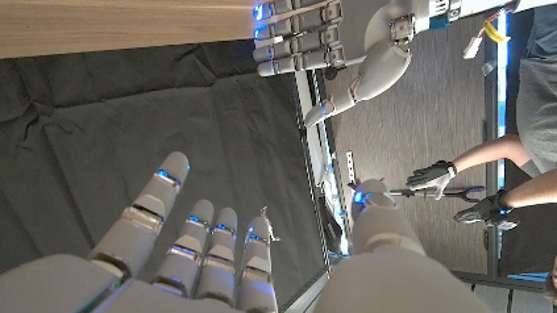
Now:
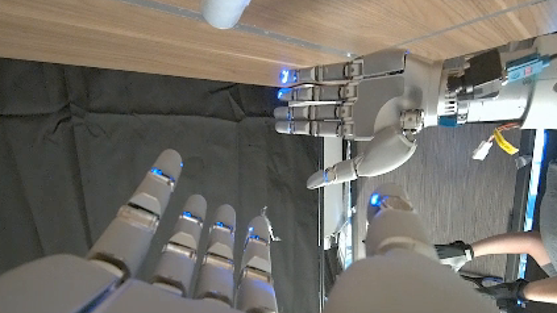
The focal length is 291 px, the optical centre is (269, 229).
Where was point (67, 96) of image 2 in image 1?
[28, 95]
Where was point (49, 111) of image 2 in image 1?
[13, 116]
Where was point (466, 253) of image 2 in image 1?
[449, 170]
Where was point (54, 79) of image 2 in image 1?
[9, 78]
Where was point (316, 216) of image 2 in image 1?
[304, 168]
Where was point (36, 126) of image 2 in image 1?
[5, 136]
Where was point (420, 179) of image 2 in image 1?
[393, 110]
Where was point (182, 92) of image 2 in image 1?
[147, 66]
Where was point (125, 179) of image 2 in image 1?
[111, 173]
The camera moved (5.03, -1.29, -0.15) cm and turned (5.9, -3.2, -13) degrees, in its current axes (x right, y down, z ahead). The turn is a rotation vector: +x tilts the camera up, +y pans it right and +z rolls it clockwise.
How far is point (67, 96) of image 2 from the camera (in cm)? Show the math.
Same point in image 1: (28, 95)
Lens distortion: small, but non-square pixels can throw off triangulation
Depth ≈ 57.5 cm
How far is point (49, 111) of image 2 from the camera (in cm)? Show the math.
Same point in image 1: (13, 116)
Lens distortion: small, but non-square pixels can throw off triangulation
Depth ≈ 56.2 cm
